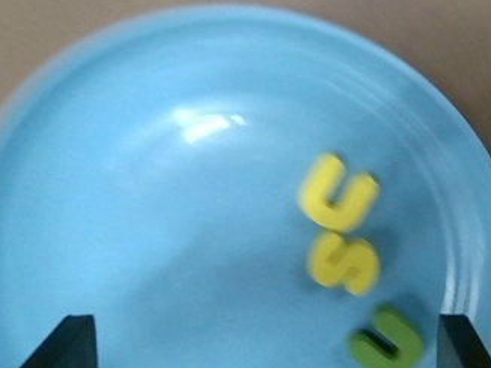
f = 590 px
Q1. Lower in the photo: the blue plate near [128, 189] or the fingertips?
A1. The fingertips

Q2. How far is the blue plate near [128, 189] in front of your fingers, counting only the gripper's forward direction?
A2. 2.2 in

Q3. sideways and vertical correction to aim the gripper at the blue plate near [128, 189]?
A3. Left: 2.2 in, then up: 1.1 in

